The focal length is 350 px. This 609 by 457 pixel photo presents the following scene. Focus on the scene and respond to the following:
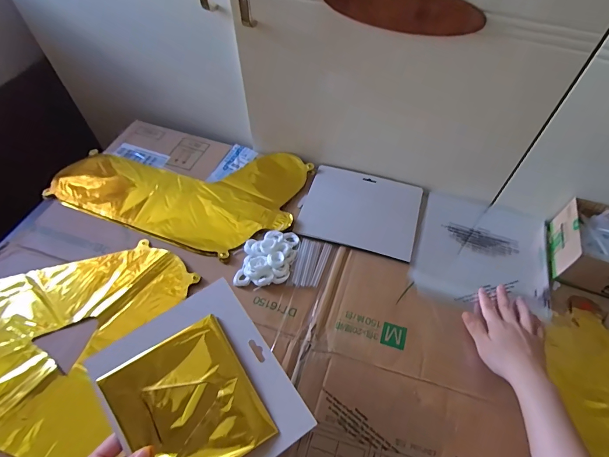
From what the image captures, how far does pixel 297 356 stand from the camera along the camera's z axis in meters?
0.454

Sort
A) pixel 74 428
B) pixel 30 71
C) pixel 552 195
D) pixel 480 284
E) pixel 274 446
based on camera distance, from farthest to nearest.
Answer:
pixel 30 71
pixel 552 195
pixel 480 284
pixel 74 428
pixel 274 446

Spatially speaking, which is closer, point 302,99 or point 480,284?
point 480,284

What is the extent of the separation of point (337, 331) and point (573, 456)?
285 millimetres

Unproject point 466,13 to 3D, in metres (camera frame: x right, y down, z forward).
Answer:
(0.191, -0.249, 0.422)

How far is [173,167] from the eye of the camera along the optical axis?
674 mm

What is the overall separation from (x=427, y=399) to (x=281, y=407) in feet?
0.656

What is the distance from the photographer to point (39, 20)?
2.681 feet

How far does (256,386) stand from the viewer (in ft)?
1.145

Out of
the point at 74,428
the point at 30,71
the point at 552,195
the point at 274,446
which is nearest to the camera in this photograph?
the point at 274,446

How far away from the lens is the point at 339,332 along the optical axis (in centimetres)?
47.4

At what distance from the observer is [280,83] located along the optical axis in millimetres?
597

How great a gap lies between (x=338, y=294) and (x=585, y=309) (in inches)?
14.96

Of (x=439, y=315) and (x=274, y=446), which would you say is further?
(x=439, y=315)

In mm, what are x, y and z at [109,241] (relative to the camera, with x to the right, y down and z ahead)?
(-295, 23, 563)

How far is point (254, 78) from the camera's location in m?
0.578

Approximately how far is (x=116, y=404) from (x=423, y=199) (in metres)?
0.538

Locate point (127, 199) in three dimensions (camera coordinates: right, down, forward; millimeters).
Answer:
(-296, -46, 625)

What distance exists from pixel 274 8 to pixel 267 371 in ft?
1.561

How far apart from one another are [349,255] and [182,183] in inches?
12.39

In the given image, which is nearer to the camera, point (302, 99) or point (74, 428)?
point (74, 428)

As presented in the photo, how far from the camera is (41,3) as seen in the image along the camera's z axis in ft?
2.642

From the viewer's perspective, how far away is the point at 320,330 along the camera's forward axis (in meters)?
0.475
